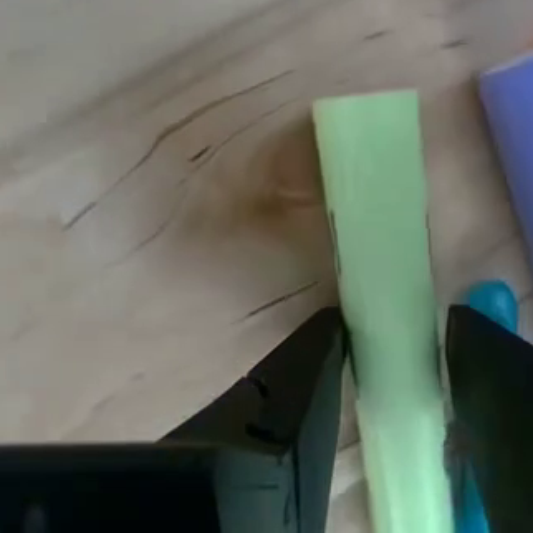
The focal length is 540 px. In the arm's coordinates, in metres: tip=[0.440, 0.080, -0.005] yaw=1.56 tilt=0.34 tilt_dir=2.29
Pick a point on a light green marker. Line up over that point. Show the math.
Light green marker: pixel (373, 220)
Where the gripper would land: (400, 329)
Offset right in the picture ≈ -0.008 m
Offset up in the picture ≈ 0.023 m
Picture right, in the arm's axes = (cos(yaw), sin(yaw)) = (cos(1.56), sin(1.56)) = (0.011, 1.000)
Picture up, in the arm's axes = (-sin(yaw), cos(yaw)) = (-1.000, 0.011)
Move = offset right × picture right + offset up × picture up = -0.008 × (0.011, 1.000) + 0.023 × (-1.000, 0.011) = (-0.023, -0.008) m
New position = tip + move = (0.440, 0.080) + (-0.023, -0.008) = (0.417, 0.072) m
Distance to move = √((-0.023)² + (-0.008)²) = 0.024 m
Already lined up (within 0.02 m)? 0.024 ≥ 0.02, so no
